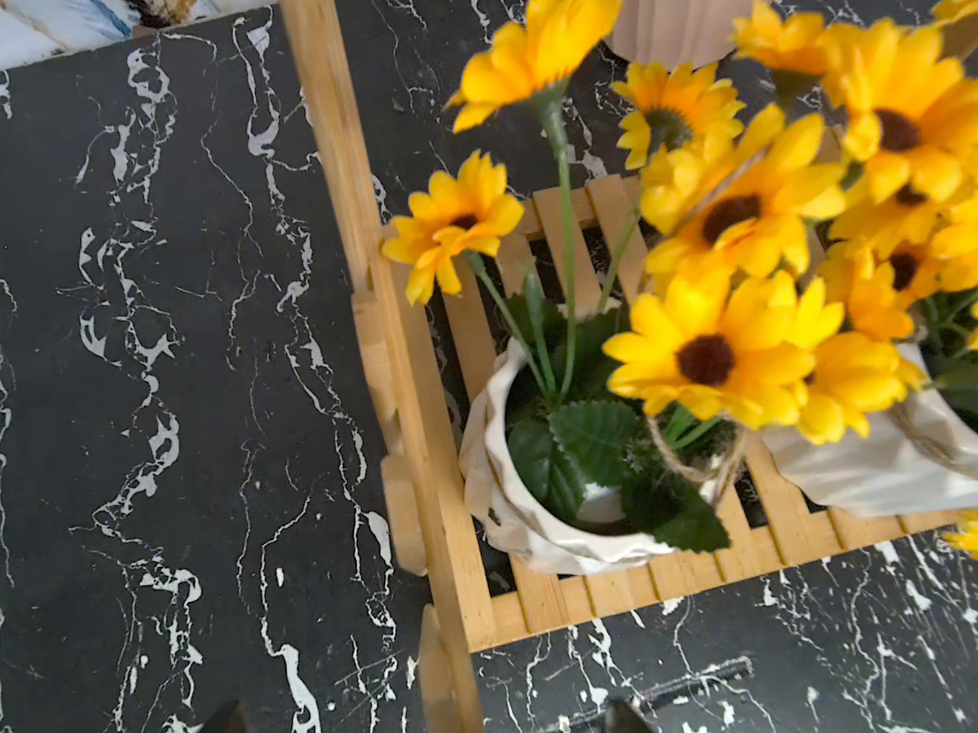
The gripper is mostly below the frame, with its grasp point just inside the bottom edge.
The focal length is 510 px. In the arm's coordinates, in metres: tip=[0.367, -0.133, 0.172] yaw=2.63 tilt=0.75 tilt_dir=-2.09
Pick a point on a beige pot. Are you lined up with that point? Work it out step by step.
Beige pot: at (674, 30)
Spot straight below the gripper: (425, 648)
Gap right in the image ~ 0.143 m
Gap up in the image ~ 0.310 m
Image right, in the arm's axes = (cos(yaw), sin(yaw)) = (cos(2.63), sin(2.63)) = (-0.872, 0.490)
Image up, in the arm's axes = (-sin(yaw), cos(yaw)) = (-0.490, -0.872)
Move = gap right * image right + gap up * image up = 0.143 * (-0.872, 0.490) + 0.310 * (-0.490, -0.872) = (-0.277, -0.200) m
Target = tip + move = (0.367, -0.133) + (-0.277, -0.200) = (0.090, -0.333) m
Distance to move = sqrt((-0.277)**2 + (-0.200)**2) = 0.342 m
Lined up (within 0.02 m)? 0.342 >= 0.02, so no
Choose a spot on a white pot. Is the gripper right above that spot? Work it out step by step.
White pot: at (872, 475)
Spot straight below the gripper: (425, 648)
Gap right in the image ~ 0.176 m
Gap up in the image ~ 0.064 m
Image right, in the arm's axes = (cos(yaw), sin(yaw)) = (cos(2.63), sin(2.63)) = (-0.872, 0.490)
Image up, in the arm's axes = (-sin(yaw), cos(yaw)) = (-0.490, -0.872)
Move = gap right * image right + gap up * image up = 0.176 * (-0.872, 0.490) + 0.064 * (-0.490, -0.872) = (-0.185, 0.030) m
Target = tip + move = (0.367, -0.133) + (-0.185, 0.030) = (0.182, -0.103) m
Distance to move = sqrt((-0.185)**2 + 0.030**2) = 0.187 m
Lined up (within 0.02 m)? 0.187 >= 0.02, so no
